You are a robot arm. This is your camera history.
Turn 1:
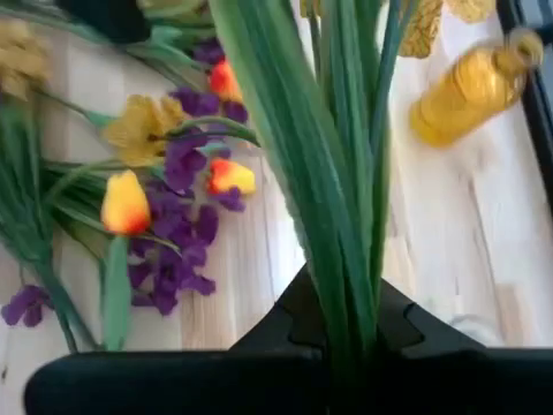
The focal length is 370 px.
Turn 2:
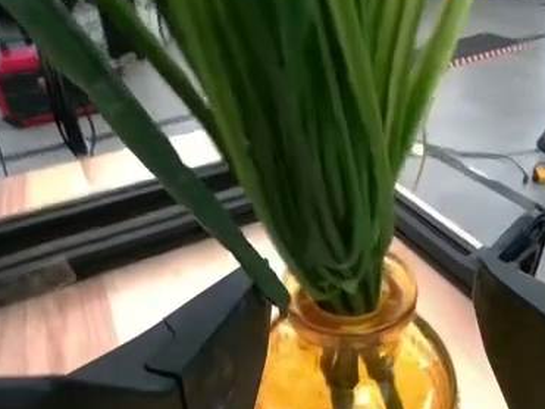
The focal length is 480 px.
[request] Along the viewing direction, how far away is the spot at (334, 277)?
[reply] About 8.8 centimetres.
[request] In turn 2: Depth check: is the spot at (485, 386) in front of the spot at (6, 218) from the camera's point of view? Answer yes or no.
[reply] Yes.
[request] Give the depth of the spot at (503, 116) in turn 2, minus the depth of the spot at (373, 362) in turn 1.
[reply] 260.1 centimetres.
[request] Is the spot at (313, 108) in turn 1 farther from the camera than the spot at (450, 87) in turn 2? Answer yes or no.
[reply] No.
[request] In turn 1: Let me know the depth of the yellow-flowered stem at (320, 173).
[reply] About 7.1 centimetres.
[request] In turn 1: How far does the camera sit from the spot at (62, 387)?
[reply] About 3.7 centimetres.
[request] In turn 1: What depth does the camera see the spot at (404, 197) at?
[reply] About 36.9 centimetres.
